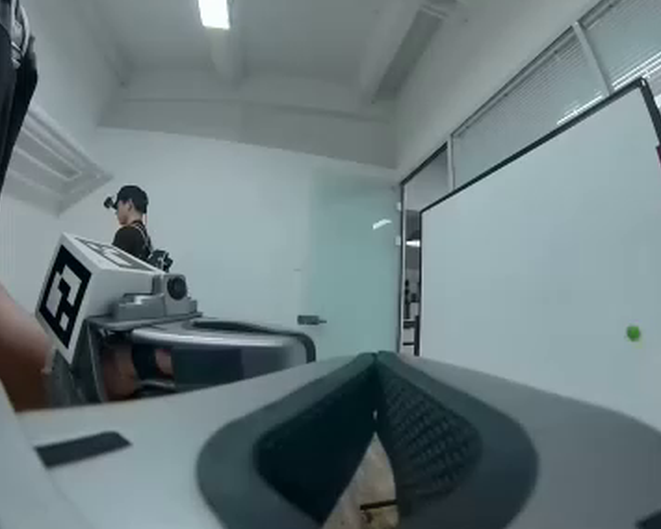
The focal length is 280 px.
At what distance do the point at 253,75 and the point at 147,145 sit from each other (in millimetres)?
1395

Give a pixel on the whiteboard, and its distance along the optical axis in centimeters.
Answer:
(557,277), 61.2 centimeters

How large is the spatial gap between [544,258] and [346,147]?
2.552 metres

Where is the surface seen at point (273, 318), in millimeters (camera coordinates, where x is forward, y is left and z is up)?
(2497, 497, -476)

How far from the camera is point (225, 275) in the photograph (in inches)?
98.57

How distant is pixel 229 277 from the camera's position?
250.4 centimetres

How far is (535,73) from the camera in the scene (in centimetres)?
96.3

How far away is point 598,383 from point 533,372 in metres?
0.217

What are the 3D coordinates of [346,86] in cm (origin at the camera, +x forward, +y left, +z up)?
(287.2, -13.8, 208.4)

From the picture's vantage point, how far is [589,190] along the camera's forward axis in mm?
499

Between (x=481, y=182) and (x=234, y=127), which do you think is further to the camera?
(x=234, y=127)

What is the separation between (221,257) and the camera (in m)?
2.516

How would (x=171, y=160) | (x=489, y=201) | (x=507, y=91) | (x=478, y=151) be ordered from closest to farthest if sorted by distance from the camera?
(x=489, y=201), (x=507, y=91), (x=478, y=151), (x=171, y=160)

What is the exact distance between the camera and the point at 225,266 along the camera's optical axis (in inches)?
98.76

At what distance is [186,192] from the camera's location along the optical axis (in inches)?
100.17

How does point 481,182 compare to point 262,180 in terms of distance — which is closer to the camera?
point 481,182

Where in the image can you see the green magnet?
[632,336]

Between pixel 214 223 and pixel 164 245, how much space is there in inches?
20.50

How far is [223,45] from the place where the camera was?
6.340ft
